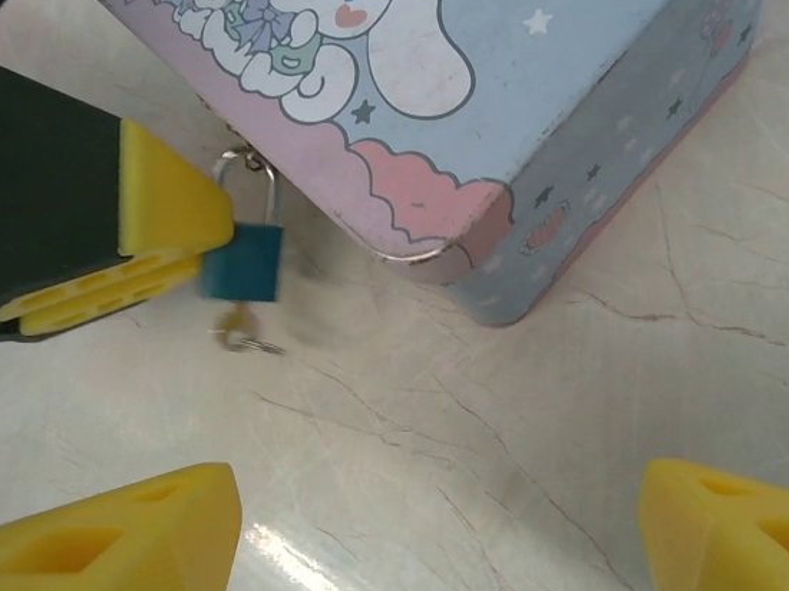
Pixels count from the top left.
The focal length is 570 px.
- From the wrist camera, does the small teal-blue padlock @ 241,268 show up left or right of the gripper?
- Left, as far as I can tell.
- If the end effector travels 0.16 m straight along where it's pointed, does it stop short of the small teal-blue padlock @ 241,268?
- No.
